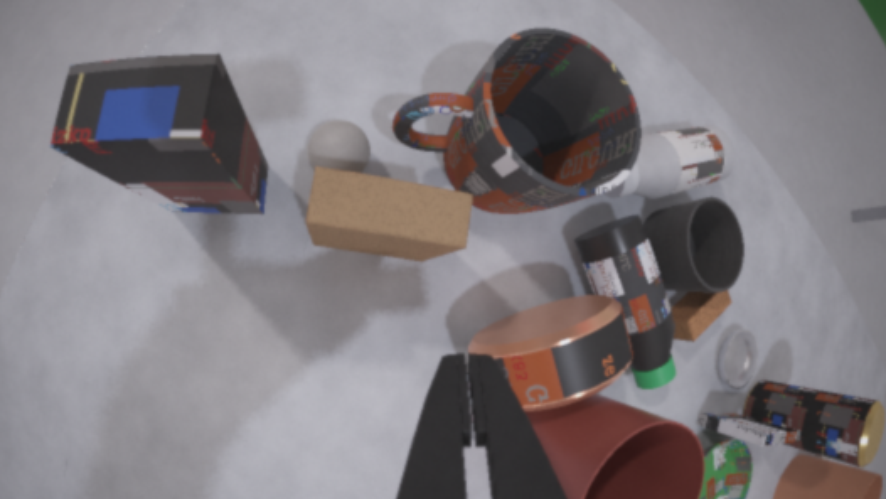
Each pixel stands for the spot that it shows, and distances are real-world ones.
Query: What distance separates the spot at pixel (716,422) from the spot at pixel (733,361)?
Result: about 6.2 cm
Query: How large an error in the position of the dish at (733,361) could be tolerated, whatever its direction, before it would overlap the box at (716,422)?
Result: about 2.3 cm
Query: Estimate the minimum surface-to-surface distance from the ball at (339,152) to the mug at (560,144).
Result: about 1.6 cm
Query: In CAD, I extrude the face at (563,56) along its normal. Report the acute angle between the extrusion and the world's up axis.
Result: about 89 deg
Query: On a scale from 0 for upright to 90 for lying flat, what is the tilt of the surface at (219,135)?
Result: about 0 deg
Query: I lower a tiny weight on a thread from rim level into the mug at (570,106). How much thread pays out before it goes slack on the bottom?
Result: about 8.8 cm
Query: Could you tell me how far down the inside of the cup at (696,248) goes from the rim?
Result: about 4.9 cm
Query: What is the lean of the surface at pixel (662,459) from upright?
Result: about 0 deg
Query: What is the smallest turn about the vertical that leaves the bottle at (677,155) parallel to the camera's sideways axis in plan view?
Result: about 17 deg
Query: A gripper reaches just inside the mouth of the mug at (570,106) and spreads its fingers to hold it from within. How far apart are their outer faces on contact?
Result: about 7.6 cm
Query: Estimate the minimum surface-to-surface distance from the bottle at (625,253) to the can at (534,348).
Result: about 1.3 cm
